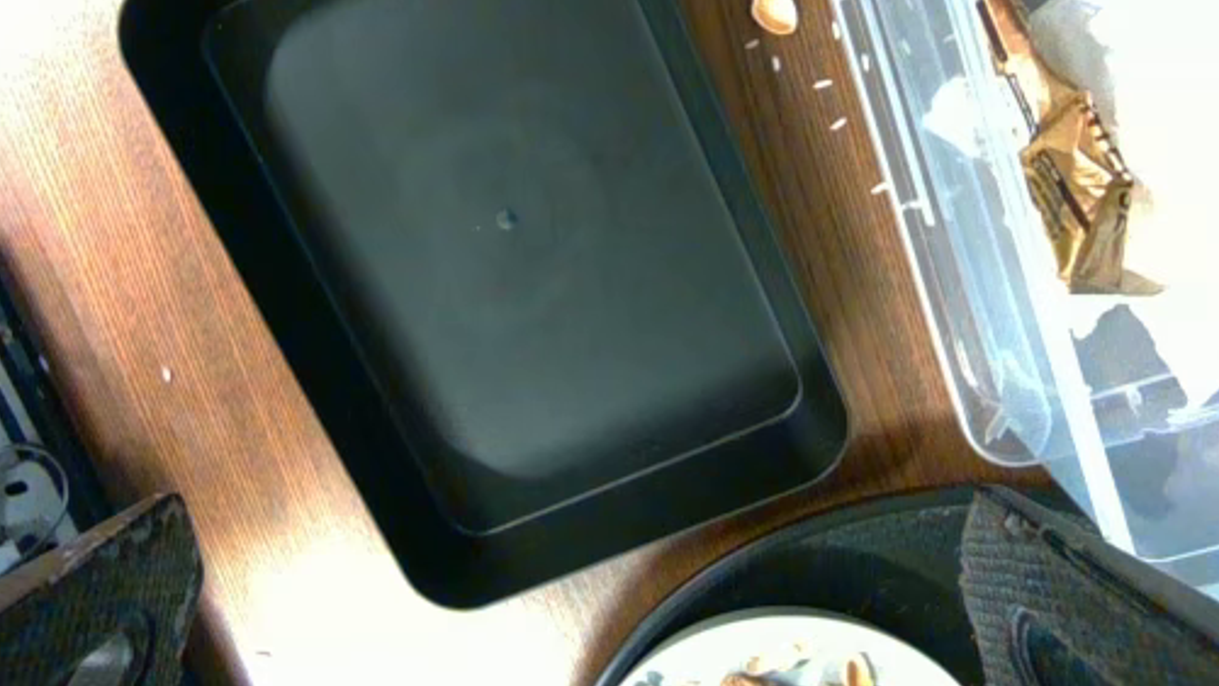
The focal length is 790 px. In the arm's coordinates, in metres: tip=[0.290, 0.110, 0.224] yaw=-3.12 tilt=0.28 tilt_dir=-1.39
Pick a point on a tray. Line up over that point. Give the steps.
Tray: at (414, 59)
Spot straight below the gripper: (609, 236)
Error right in the picture: about -0.079 m
Error up in the picture: about 0.070 m
Picture right, in the arm's axes = (cos(yaw), sin(yaw)) = (cos(-3.12), sin(-3.12)) = (-1.000, -0.022)
Picture up, in the arm's axes = (-sin(yaw), cos(yaw)) = (0.022, -1.000)
Move = error right * picture right + error up * picture up = -0.079 * (-1.000, -0.022) + 0.070 * (0.022, -1.000) = (0.081, -0.068) m
New position = tip + move = (0.290, 0.110) + (0.081, -0.068) = (0.371, 0.042) m
Length of the move = sqrt(0.081^2 + (-0.068)^2) = 0.106 m
Lined up already (within 0.02 m)? 0.106 >= 0.02, so no
